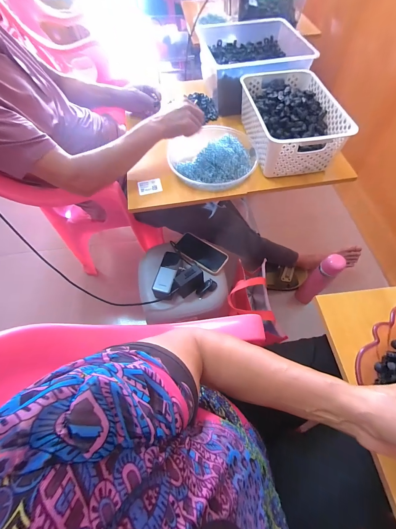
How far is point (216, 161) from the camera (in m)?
0.60
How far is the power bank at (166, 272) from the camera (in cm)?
66.8
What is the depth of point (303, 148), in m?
0.59
